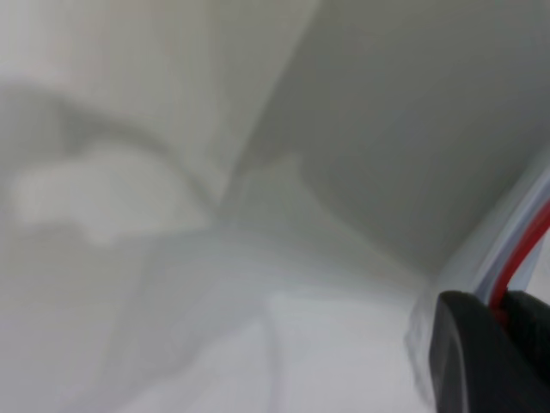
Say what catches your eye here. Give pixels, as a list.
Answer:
- red strip (524, 249)

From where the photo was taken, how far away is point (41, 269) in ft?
0.584

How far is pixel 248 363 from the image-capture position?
0.227m

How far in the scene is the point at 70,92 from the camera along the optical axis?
0.175 meters

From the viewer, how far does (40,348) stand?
18.2 centimetres

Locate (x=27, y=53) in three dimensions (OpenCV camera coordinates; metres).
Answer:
(-0.079, -0.050, 0.167)

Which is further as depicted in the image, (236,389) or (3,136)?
(236,389)

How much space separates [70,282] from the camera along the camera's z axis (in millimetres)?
183

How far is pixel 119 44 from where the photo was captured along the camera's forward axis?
0.181m

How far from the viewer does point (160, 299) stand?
0.202m

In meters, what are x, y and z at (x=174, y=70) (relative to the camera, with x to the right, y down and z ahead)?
(-0.038, -0.051, 0.192)

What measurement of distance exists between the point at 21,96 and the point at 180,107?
0.052 metres

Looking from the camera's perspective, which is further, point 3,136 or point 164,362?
point 164,362

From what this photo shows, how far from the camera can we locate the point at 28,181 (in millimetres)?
172

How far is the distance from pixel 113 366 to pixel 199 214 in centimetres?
6.4

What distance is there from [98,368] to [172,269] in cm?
4.4

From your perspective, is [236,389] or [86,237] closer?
[86,237]
